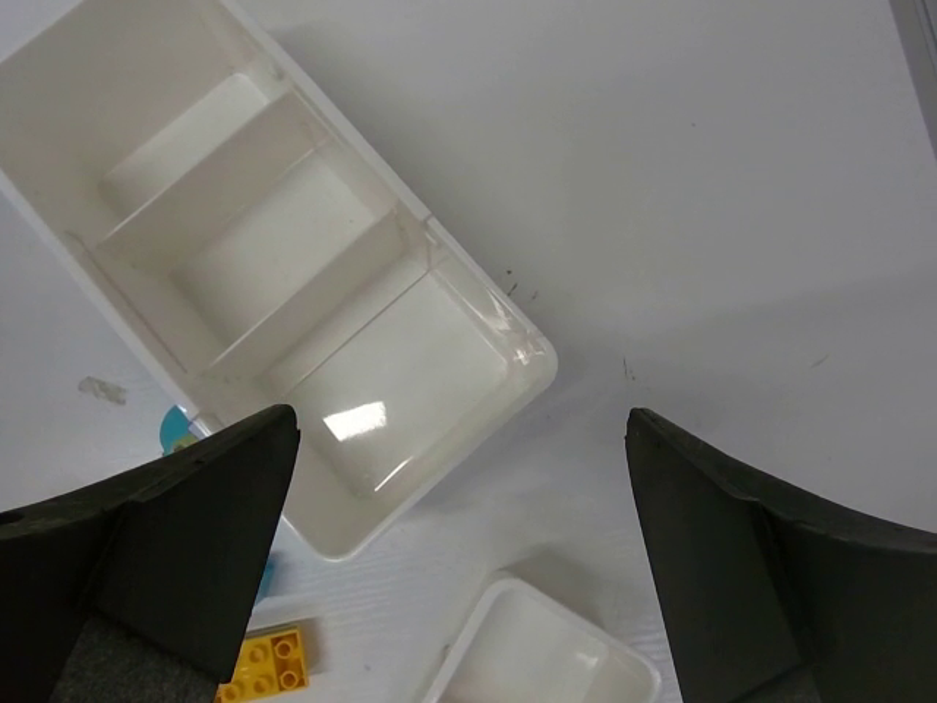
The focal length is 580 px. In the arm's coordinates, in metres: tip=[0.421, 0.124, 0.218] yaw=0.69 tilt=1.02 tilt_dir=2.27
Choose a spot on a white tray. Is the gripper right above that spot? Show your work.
White tray: pixel (245, 240)
Going straight down, the gripper lands at: (474, 427)
Error right in the picture ≈ -0.147 m
Error up in the picture ≈ 0.116 m
Picture right, in the arm's axes = (cos(yaw), sin(yaw)) = (cos(0.69), sin(0.69)) = (0.771, 0.637)
Picture up, in the arm's axes = (-sin(yaw), cos(yaw)) = (-0.637, 0.771)
Move = error right × picture right + error up × picture up = -0.147 × (0.771, 0.637) + 0.116 × (-0.637, 0.771) = (-0.187, -0.004) m
New position = tip + move = (0.421, 0.124) + (-0.187, -0.004) = (0.234, 0.120) m
Distance to move = √((-0.187)² + (-0.004)²) = 0.187 m
Lined up (within 0.02 m)? 0.187 ≥ 0.02, so no
